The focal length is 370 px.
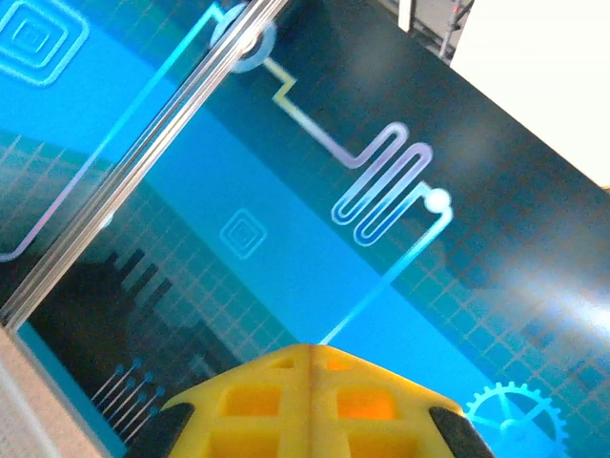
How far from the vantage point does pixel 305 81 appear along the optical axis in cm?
67.0

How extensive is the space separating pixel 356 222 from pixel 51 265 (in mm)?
622

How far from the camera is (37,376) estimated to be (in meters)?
0.712

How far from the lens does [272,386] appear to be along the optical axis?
0.231ft

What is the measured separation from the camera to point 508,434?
0.590 metres

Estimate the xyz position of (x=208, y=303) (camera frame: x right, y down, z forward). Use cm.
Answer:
(-18.5, 14.4, 71.1)

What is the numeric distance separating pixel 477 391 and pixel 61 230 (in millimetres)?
825

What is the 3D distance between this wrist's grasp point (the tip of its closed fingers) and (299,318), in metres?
0.591

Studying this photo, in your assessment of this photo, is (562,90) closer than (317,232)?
No

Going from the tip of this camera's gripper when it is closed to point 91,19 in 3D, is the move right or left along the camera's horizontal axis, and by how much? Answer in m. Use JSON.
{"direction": "left", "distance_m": 0.286}

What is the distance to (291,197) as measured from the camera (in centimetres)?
67.5

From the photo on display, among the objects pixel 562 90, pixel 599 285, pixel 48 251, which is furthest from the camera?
pixel 562 90

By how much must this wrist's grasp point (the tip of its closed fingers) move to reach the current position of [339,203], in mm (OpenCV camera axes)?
(60, -78, 562)

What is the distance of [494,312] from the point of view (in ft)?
1.957

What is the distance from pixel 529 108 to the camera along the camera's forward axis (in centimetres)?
240.6

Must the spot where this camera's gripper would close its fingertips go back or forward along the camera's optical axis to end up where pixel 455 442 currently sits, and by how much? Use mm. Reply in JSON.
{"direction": "back", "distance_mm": 39}

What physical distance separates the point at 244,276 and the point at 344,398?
0.638 meters

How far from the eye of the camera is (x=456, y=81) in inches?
24.08

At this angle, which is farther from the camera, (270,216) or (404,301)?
(270,216)

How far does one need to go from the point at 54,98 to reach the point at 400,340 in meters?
0.653

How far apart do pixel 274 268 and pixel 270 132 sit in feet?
0.824

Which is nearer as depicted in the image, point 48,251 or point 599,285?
point 599,285

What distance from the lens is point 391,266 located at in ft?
2.081

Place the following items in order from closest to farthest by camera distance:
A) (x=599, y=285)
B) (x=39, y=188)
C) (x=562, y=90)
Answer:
1. (x=599, y=285)
2. (x=39, y=188)
3. (x=562, y=90)

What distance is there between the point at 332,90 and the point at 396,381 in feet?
2.132

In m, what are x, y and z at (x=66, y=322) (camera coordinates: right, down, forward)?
(-0.508, 0.199, 0.782)

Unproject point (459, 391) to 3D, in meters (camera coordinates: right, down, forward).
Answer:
(0.256, 0.269, 0.607)
